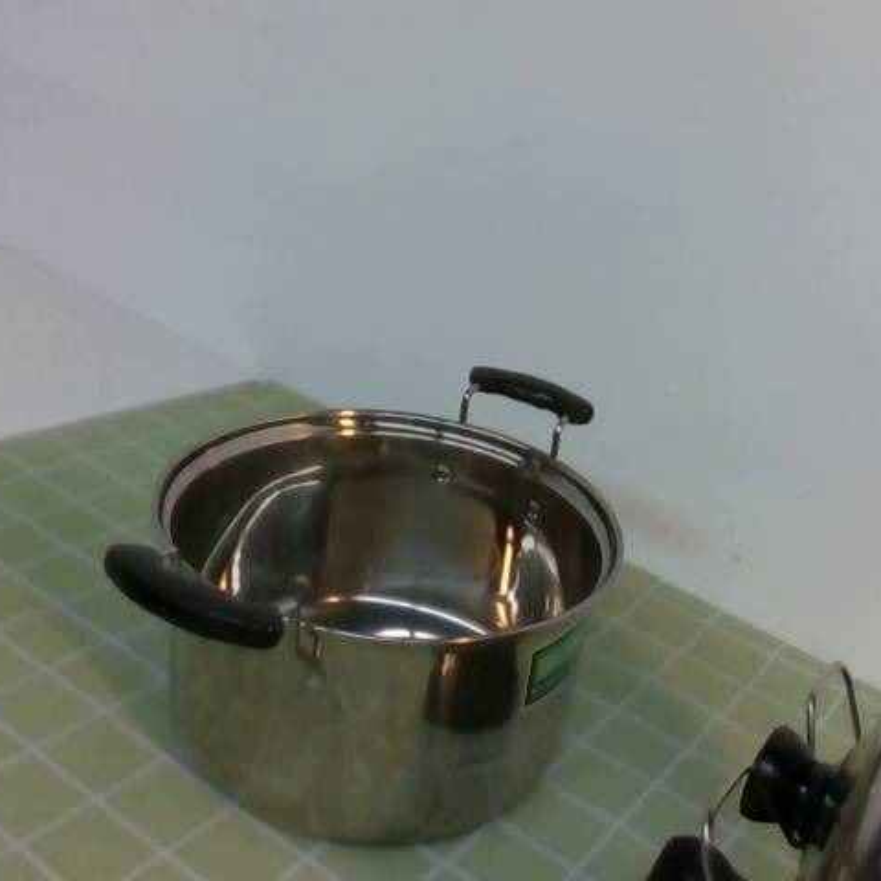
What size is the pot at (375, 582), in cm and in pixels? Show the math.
Real size ≈ 21.7 cm
Edge pixels: (171, 676), (619, 561)
Size in pixels = sqrt((619 - 171)^2 + (676 - 561)^2) = 463 px
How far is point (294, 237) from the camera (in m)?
0.880
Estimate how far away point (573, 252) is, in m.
0.740
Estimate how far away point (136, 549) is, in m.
0.442
